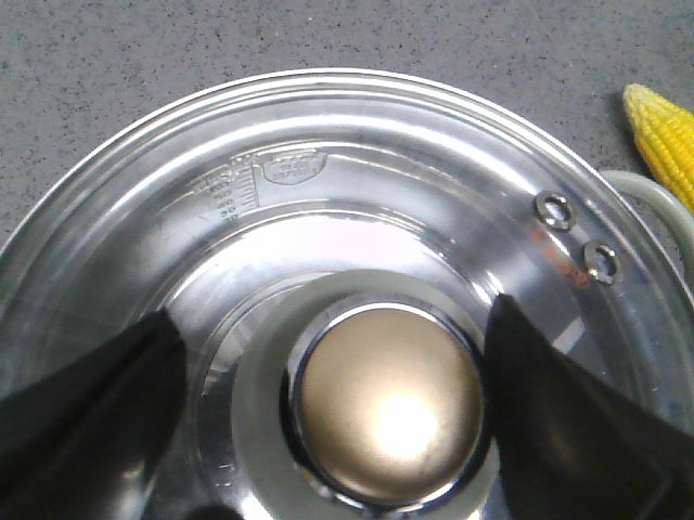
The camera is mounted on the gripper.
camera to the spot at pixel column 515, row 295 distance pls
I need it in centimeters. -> The depth is 21.6 cm.
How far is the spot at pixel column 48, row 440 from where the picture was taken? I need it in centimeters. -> Its depth is about 7.0 cm.
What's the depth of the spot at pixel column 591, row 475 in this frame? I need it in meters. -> Roughly 0.078 m from the viewpoint.
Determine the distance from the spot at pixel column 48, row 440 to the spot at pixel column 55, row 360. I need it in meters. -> Close to 0.115 m.
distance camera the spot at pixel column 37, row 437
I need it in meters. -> Roughly 0.068 m from the viewpoint.
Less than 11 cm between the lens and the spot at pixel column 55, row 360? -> no
